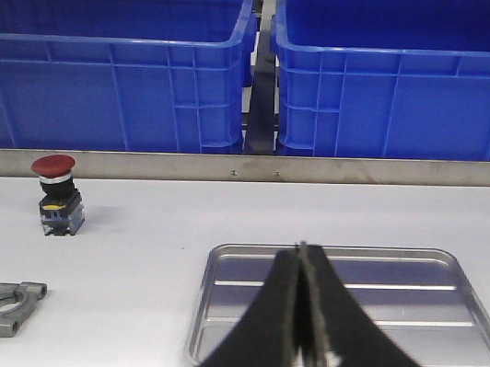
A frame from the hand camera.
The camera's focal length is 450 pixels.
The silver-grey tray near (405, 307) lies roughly 30.1 centimeters from the fingertips.
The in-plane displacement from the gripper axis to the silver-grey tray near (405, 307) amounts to 9.2 centimeters right and 18.4 centimeters down.
